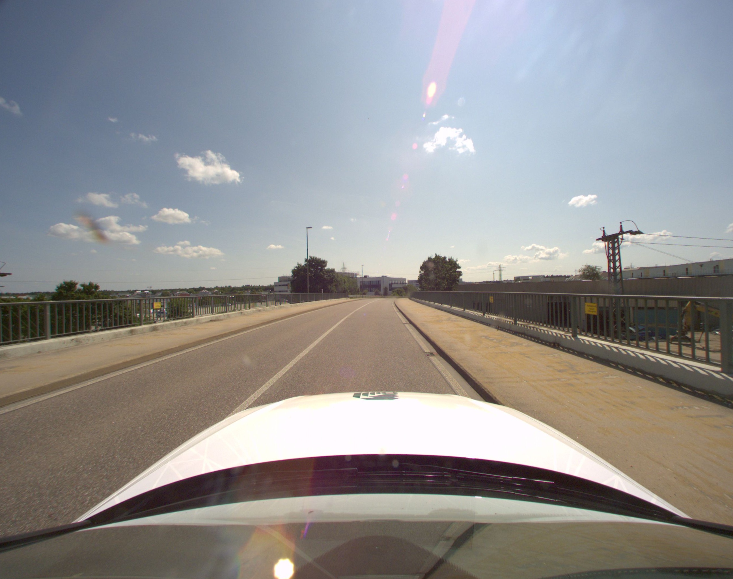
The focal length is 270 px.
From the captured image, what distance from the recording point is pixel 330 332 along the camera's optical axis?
9748mm

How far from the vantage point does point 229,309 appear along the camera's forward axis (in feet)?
47.2

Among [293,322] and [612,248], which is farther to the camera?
[612,248]

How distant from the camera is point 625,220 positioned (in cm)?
1788

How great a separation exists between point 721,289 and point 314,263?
73.0m

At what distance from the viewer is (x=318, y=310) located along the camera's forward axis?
21.1m

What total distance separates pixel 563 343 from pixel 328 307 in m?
20.4

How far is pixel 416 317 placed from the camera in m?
12.8

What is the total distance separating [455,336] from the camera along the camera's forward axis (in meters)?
7.61

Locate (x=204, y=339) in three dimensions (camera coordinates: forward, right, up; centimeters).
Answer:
(801, -489, -150)

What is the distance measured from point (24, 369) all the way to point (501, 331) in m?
10.5

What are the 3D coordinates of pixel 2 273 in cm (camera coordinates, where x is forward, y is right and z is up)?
(1865, -2512, 97)

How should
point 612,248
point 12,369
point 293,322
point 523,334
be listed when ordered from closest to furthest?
point 12,369 < point 523,334 < point 293,322 < point 612,248

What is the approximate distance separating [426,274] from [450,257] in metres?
5.58

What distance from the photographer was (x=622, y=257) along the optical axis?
18.4 metres

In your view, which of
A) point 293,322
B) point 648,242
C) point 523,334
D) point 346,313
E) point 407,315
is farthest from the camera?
point 648,242

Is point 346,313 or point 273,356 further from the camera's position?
point 346,313

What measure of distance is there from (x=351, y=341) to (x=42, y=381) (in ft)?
19.3

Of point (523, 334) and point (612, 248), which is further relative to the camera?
point (612, 248)

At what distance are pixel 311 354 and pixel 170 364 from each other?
9.29 feet

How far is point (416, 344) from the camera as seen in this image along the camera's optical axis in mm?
7440

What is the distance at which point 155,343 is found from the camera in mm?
7108

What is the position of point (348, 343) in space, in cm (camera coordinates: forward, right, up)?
(758, -63, -153)
